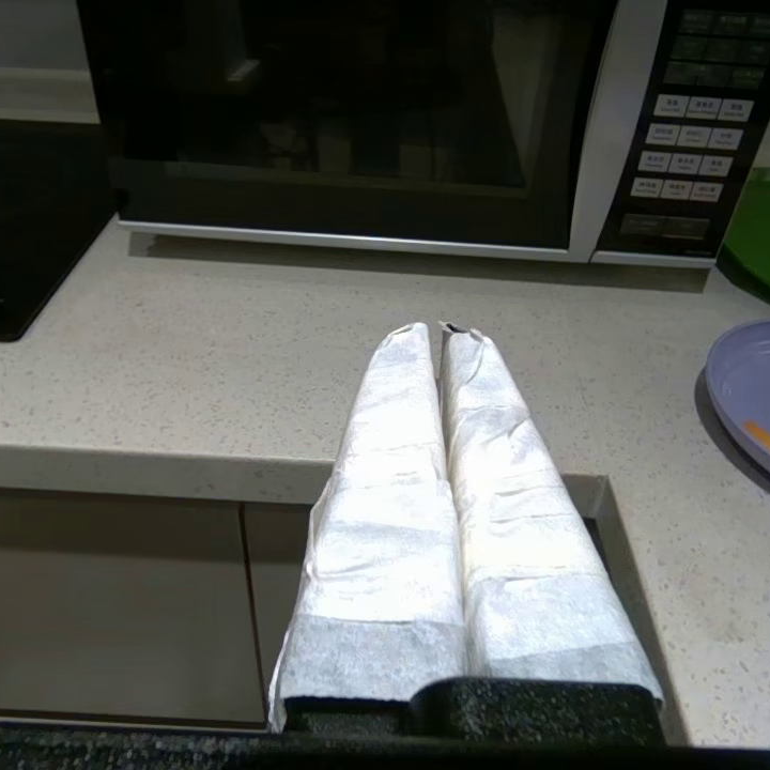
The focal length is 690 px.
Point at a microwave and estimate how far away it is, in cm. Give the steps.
Position in the image: (429, 119)
Edge pixels: (104, 133), (763, 133)
Size in the image = 763 - 104 = 659 px
True size ≈ 46.6 cm
Distance from the camera = focal length × true size / size in the image = 690 × 46.6 / 659 = 48.8 cm
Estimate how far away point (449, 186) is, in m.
0.520
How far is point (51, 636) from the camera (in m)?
0.540
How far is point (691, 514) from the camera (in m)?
0.384
